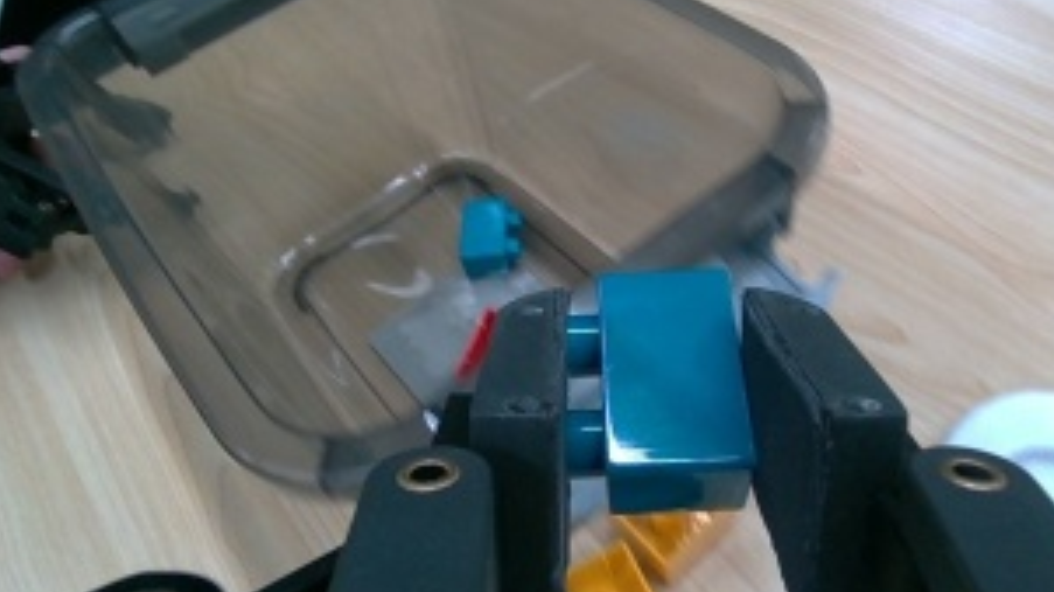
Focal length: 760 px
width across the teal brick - 0.018 m
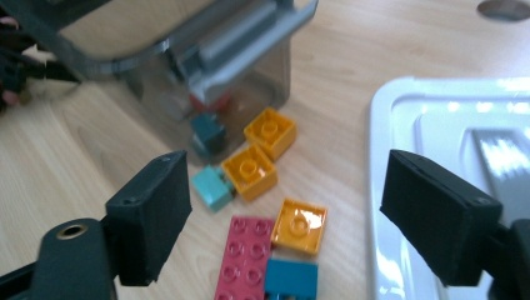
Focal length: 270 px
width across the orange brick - 0.032 m
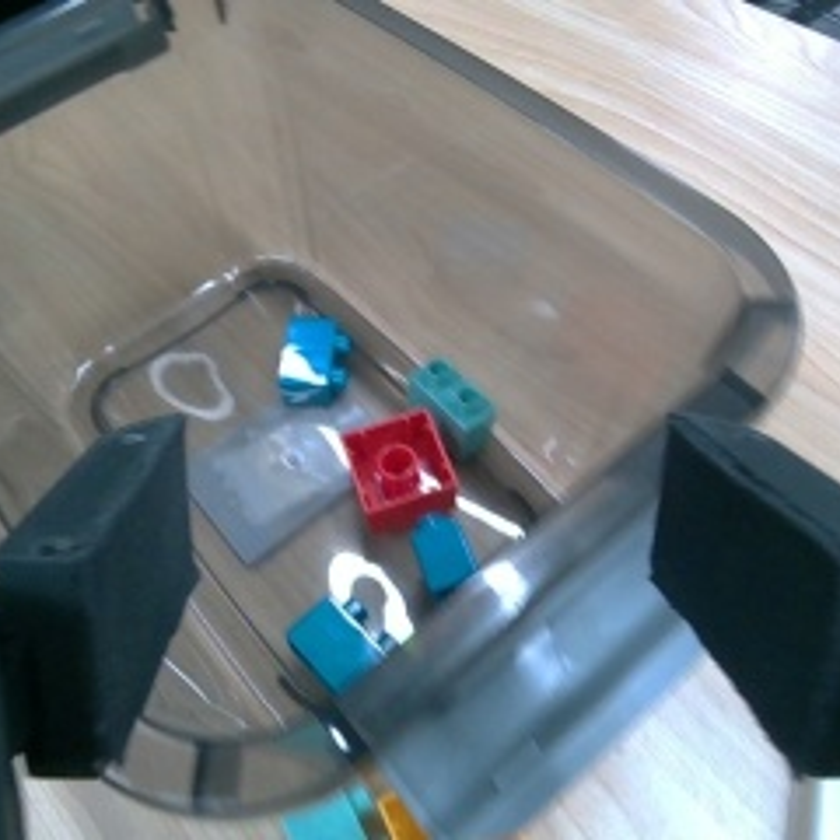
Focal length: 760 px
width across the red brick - 0.034 m
